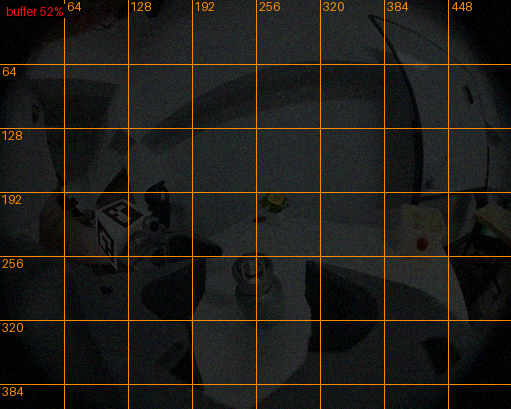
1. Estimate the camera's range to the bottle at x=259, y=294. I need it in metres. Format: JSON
{"value_m": 0.131}
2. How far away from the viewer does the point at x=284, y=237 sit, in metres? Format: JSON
{"value_m": 0.421}
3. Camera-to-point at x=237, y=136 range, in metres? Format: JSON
{"value_m": 0.695}
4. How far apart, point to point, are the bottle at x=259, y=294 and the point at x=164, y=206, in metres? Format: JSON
{"value_m": 0.776}
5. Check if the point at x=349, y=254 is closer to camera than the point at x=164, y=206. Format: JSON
{"value": true}
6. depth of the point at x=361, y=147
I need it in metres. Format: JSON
{"value_m": 0.531}
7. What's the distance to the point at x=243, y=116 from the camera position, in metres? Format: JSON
{"value_m": 0.643}
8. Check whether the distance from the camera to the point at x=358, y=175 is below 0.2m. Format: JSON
{"value": false}
